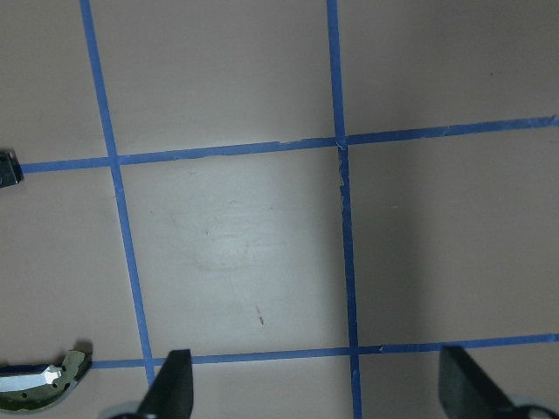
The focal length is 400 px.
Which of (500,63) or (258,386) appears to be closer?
(500,63)

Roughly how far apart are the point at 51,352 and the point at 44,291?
7.7 cm

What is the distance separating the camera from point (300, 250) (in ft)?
1.46

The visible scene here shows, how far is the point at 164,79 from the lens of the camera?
0.41 m

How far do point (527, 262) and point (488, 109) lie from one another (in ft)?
0.56

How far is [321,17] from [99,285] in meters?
0.38

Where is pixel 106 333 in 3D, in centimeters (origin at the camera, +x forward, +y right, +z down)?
(47.5, -20.6, 14.4)

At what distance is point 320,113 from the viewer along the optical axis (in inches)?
16.23

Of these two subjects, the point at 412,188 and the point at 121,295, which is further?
the point at 121,295

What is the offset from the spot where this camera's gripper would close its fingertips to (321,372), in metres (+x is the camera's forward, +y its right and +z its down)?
(0.314, 0.034, 0.131)

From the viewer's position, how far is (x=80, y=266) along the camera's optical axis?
45.8cm

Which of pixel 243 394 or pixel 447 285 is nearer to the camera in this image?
pixel 447 285

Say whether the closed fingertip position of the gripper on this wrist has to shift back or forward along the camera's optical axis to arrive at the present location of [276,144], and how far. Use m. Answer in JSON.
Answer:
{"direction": "forward", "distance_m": 0.260}

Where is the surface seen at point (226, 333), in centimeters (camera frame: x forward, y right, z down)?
(46.9, -6.4, 14.1)

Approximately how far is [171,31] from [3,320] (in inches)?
15.17

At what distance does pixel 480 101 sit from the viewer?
0.40 meters

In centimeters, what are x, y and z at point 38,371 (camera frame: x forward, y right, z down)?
(46.5, -28.0, 18.5)

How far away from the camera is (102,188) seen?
0.44 meters

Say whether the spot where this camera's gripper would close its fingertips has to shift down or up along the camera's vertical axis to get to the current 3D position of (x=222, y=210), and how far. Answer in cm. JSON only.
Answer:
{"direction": "up", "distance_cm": 5.8}

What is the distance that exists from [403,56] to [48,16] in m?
0.35

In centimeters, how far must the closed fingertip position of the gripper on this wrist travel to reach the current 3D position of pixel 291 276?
29.1

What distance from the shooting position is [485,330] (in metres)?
0.46

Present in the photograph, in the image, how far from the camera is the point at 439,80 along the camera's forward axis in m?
0.40

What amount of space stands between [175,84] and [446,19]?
27.3cm

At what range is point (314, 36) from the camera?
0.40 meters
